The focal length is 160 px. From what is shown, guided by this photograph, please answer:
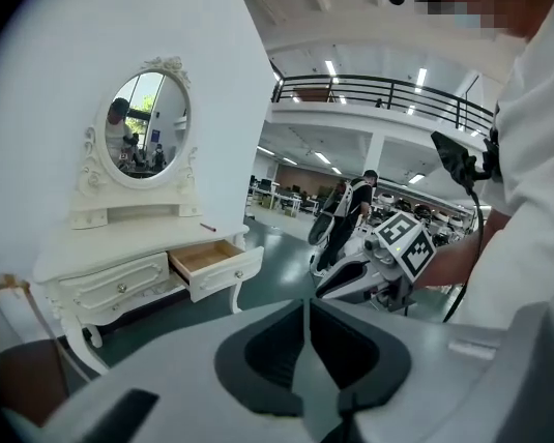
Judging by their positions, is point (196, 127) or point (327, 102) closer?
point (196, 127)

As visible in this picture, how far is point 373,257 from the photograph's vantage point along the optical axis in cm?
21.7

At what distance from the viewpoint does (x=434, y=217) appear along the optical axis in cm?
169.2

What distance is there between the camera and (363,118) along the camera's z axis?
2.25 m

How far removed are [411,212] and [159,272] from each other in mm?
2886

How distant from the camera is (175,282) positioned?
508mm

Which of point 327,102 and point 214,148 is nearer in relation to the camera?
point 214,148

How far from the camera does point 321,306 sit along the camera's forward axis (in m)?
0.09

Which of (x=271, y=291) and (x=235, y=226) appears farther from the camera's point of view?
(x=271, y=291)

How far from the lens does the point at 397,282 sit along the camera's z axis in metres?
0.18

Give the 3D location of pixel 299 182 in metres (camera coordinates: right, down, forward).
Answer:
(0.863, -1.515, 5.914)

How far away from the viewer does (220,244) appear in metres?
0.81

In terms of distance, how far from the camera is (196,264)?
0.68 meters

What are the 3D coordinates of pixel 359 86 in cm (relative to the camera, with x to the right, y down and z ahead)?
(160.5, -284.7, 236.7)

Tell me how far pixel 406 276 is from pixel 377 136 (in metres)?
2.77

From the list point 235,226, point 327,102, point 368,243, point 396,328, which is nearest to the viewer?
point 396,328

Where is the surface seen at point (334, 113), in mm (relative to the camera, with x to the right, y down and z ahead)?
(1060, -2119, 2550)

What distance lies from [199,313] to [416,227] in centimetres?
134.6

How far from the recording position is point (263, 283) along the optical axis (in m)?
1.61

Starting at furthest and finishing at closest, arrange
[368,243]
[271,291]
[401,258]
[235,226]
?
[271,291] → [235,226] → [368,243] → [401,258]

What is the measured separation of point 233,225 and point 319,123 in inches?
114.57

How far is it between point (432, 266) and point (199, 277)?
58.6cm

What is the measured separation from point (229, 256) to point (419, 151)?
11.580ft
